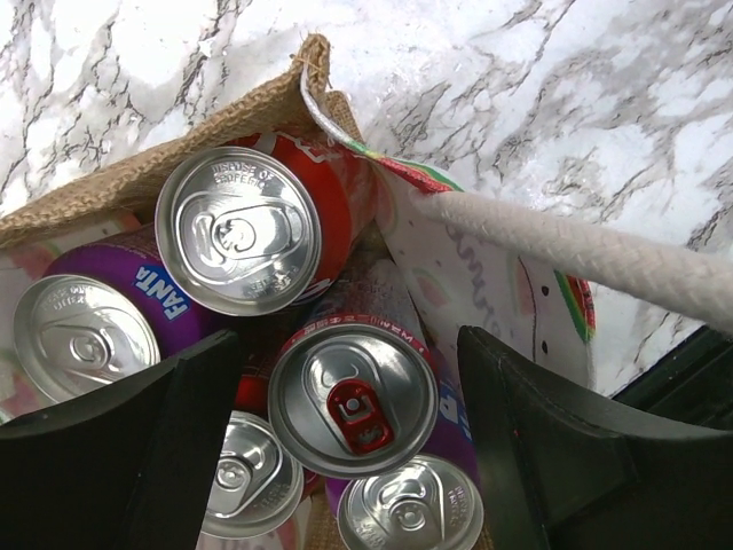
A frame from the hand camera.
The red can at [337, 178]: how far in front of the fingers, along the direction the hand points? Looks like 3.9 centimeters.
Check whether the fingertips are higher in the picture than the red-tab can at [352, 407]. Yes.
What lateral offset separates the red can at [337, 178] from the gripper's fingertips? Close to 0.3 centimeters left.
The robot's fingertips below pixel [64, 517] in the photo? No.
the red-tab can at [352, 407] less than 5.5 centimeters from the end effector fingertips yes
